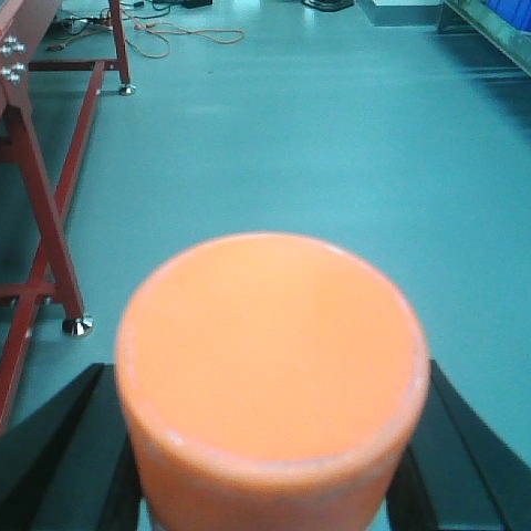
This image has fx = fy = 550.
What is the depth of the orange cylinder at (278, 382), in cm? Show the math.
True span ~ 4.7 cm
Edges: (117, 382), (427, 382)
Span in pixels = 427 - 117 = 310 px
Distance = focal length * true span / span in pixels = 550 * 4.7 / 310 = 8.3 cm
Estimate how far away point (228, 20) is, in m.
2.89
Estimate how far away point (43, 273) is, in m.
1.36
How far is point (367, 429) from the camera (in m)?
0.08
